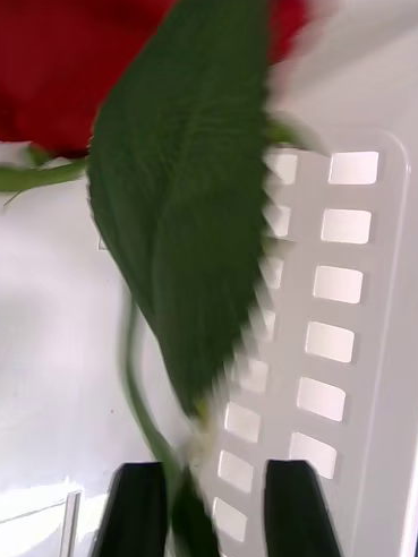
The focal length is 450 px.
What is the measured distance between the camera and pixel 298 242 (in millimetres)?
210

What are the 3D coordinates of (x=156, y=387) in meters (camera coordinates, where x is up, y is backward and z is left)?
(-0.052, -0.215, 0.025)

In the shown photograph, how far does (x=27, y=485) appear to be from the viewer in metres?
0.175

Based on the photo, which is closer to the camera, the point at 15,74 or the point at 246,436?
the point at 15,74

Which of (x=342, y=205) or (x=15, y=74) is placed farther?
(x=342, y=205)

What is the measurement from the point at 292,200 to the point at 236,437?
122mm

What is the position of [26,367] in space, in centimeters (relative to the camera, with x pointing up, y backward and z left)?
(-3.3, -16.8, 6.9)

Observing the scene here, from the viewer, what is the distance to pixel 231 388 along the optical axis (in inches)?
9.22

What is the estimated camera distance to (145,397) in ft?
0.694

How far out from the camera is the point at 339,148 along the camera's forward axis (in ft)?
0.651

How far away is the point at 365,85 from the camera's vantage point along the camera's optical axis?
7.38 inches

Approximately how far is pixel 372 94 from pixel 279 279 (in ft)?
0.301

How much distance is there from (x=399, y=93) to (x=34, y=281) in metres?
0.163

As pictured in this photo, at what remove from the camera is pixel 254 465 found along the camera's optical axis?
224mm

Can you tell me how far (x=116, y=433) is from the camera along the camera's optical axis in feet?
0.658

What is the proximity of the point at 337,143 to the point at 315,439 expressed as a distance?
0.134 meters

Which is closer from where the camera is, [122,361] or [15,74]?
[15,74]

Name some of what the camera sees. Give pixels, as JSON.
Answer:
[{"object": "white slotted tray", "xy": [337, 286]}]
